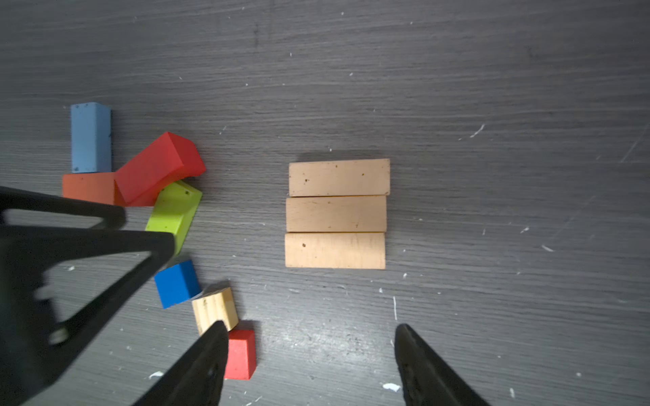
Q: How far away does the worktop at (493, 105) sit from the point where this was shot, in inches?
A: Its depth is about 6.2in.
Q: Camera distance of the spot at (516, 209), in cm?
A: It's about 15.6cm away.
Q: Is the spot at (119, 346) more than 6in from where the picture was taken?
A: yes
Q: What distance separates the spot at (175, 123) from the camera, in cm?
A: Somewhere near 20.7cm.
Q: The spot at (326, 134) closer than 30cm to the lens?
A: yes
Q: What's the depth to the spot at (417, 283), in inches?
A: Approximately 6.6in.
